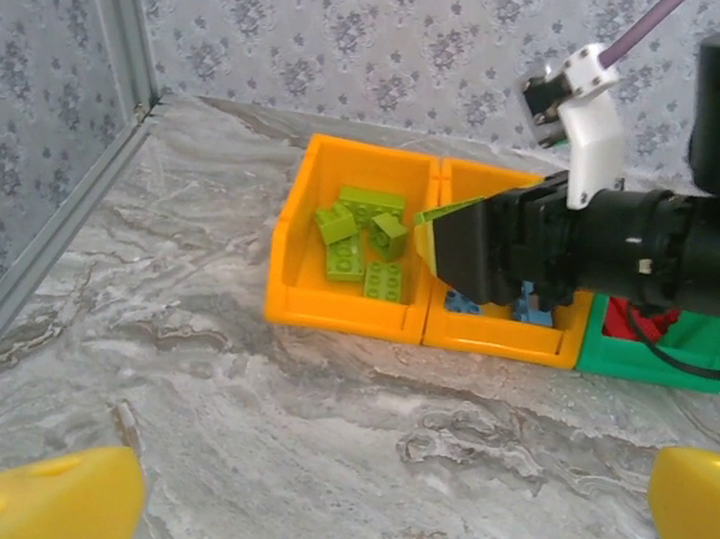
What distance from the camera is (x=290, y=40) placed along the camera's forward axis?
0.614 metres

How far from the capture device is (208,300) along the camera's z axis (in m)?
0.426

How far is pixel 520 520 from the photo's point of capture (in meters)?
0.324

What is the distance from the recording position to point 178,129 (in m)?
0.595

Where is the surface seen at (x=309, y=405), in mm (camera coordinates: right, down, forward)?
(-36, 99, 368)

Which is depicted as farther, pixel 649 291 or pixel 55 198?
pixel 55 198

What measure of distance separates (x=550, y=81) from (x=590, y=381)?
10.38 inches

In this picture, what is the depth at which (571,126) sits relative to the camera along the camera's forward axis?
0.248 metres

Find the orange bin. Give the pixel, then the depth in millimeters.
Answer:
(343,304), 383 millimeters

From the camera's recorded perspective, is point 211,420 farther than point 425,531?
Yes

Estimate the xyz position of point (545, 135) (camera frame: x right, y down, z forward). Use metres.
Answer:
(0.096, -0.069, 0.259)

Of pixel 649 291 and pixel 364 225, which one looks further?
pixel 364 225

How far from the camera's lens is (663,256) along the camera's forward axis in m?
0.230

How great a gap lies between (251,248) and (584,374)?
12.26 inches

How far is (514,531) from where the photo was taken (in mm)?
319

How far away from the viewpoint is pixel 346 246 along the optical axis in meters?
0.466

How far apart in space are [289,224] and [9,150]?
0.922 feet

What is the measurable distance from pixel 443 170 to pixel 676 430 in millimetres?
287
